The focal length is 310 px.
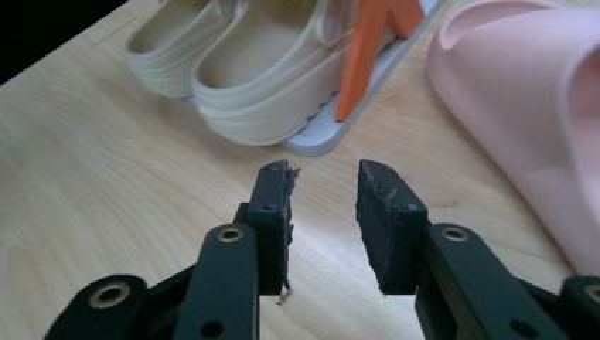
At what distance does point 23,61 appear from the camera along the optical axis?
479 mm

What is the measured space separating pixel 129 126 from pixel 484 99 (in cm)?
31.3

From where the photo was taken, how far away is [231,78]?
0.787 feet

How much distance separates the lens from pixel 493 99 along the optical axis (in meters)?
0.177

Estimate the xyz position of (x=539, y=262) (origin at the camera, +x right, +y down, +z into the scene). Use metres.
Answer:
(0.125, 0.048, 0.159)

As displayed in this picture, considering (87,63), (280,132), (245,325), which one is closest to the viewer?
(245,325)

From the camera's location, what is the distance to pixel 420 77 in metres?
0.255

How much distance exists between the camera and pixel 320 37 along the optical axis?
0.207 meters

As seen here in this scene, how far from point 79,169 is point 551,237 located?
373 millimetres

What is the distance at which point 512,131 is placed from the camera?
0.557 feet

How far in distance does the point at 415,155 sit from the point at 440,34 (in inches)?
3.58

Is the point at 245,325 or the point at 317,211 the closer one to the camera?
the point at 245,325

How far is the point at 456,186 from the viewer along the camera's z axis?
193mm

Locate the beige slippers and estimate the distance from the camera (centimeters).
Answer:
[241,64], 24.5 centimeters

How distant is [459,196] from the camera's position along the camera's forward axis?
189 millimetres

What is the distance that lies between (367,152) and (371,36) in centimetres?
8.0

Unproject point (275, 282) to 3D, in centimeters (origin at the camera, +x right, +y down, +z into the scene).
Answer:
(-0.6, 2.9, 7.9)

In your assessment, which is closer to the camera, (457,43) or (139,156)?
(457,43)
